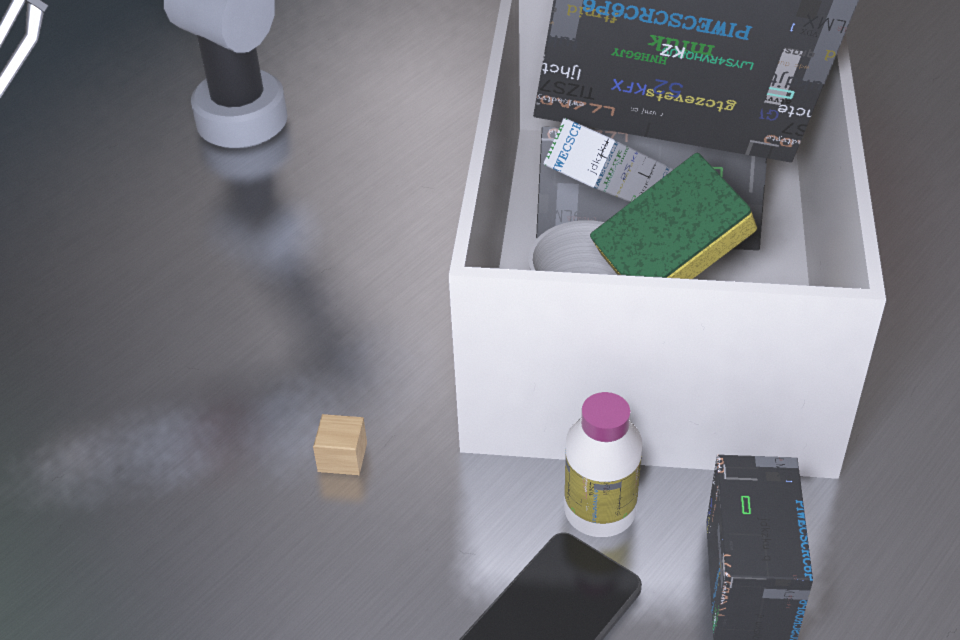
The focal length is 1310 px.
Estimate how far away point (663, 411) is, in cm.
86.1
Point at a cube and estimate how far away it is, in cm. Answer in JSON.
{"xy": [340, 444], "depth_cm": 88.5}
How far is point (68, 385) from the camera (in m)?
0.971
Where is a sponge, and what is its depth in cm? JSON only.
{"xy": [676, 225], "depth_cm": 88.0}
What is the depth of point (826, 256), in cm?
94.3
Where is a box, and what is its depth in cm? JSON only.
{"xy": [757, 548], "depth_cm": 76.5}
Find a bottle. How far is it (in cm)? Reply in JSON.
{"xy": [602, 467], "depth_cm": 81.1}
